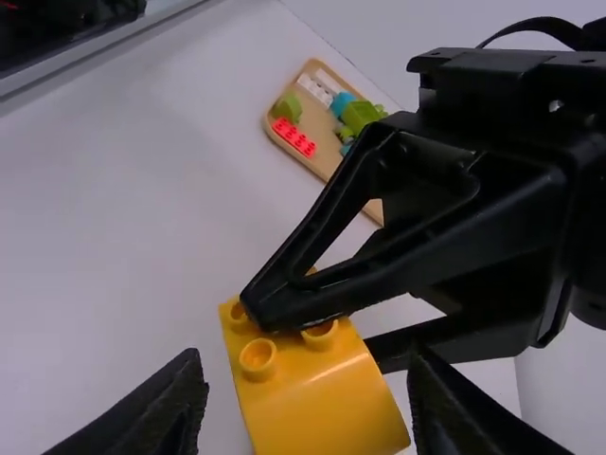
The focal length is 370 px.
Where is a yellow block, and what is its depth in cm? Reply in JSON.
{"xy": [322, 408], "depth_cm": 7.9}
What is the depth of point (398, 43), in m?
0.702
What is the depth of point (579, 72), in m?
0.090
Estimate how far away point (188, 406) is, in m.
0.084
